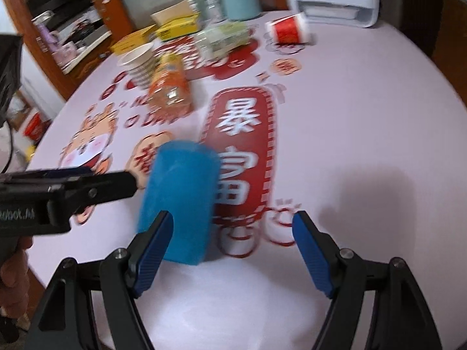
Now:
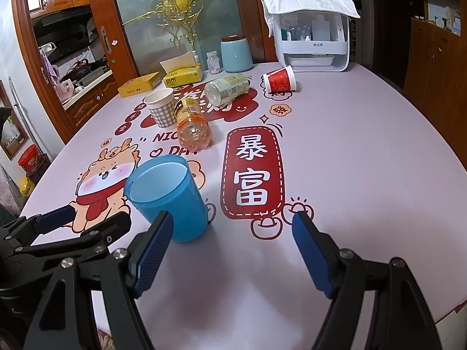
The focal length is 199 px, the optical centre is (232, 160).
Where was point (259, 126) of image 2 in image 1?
[254, 86]
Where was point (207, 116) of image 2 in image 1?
[193, 74]
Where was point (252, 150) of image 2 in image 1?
[239, 120]
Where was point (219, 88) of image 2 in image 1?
[210, 39]
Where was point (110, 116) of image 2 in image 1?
[100, 77]
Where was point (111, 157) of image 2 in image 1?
[91, 127]
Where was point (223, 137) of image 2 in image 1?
[207, 101]
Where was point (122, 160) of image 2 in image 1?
[100, 131]
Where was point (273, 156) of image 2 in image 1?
[264, 131]
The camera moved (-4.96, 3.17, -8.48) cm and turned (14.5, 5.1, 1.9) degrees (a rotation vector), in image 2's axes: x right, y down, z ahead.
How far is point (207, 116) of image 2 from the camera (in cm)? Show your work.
Same point in image 1: (193, 74)
Lens distortion: too large to triangulate
Depth: about 46.5 cm
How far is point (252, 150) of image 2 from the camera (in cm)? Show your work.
Same point in image 1: (239, 120)
Lens distortion: small
Without the rotation = (239, 120) rotated by (-14.5, -5.1, -1.9) degrees = (221, 171)
Parallax in x = 221 - 252 = -31 px
Pixels from centre = 221 - 232 = -11 px
Depth = (focal length * move right - pixels from centre * move ahead) / parallax = (199 * (-4.96) - (-11) * (-8.48)) / (-31) = (-987.04 - 93.28) / (-31) = -1080.32 / (-31) = 34.8 cm
